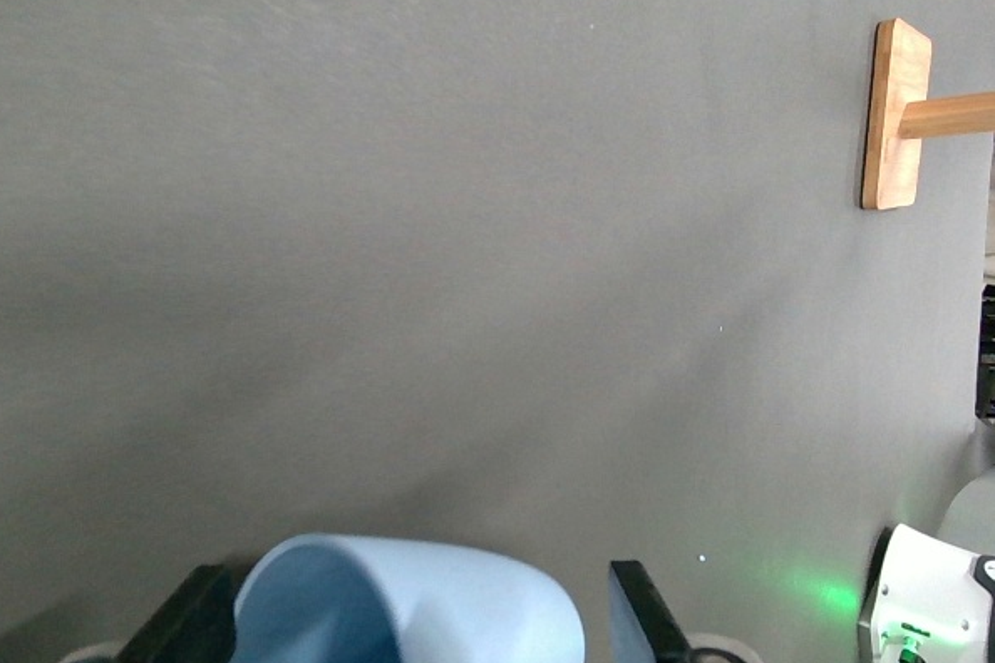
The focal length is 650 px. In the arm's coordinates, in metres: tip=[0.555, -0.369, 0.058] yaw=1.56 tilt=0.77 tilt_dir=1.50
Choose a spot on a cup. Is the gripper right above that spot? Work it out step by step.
Cup: at (427, 648)
Spot straight below the gripper: (419, 603)
Gap right in the image ~ -0.002 m
Gap up in the image ~ -0.008 m
Image right, in the arm's axes = (cos(yaw), sin(yaw)) = (cos(1.56), sin(1.56)) = (0.011, 1.000)
Image up, in the arm's axes = (-sin(yaw), cos(yaw)) = (-1.000, 0.011)
Move = gap right * image right + gap up * image up = -0.002 * (0.011, 1.000) + (-0.008) * (-1.000, 0.011) = (0.008, -0.002) m
Target = tip + move = (0.555, -0.369) + (0.008, -0.002) = (0.563, -0.371) m
Distance to move = sqrt(0.008**2 + (-0.002)**2) = 0.008 m
Lined up (within 0.02 m)? 0.008 < 0.02, so yes
